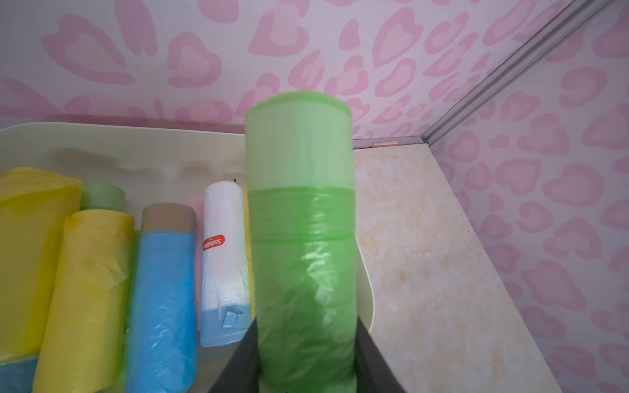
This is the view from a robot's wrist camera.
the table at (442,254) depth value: 421 mm.
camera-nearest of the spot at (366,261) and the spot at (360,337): The spot at (360,337).
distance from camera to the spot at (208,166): 311 mm.
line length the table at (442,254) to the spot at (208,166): 439 mm.
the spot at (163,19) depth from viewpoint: 202 mm.
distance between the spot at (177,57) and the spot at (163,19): 35 mm.
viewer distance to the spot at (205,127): 323 mm.
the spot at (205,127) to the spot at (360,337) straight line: 331 mm.
